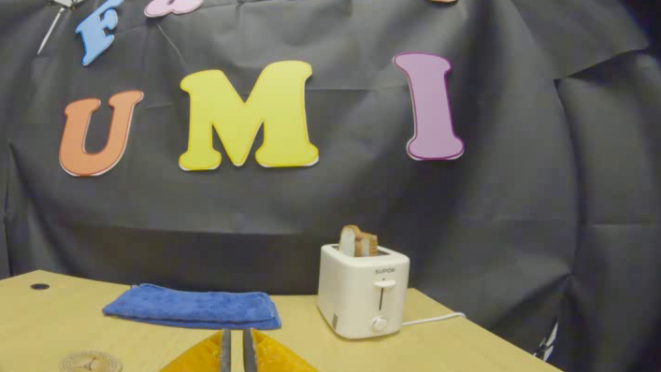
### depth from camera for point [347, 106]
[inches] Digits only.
26.6

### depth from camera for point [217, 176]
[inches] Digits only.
26.5

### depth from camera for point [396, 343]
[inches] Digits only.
16.9

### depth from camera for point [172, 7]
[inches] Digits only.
29.5

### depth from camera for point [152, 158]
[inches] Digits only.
26.8

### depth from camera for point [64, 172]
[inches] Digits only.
25.9

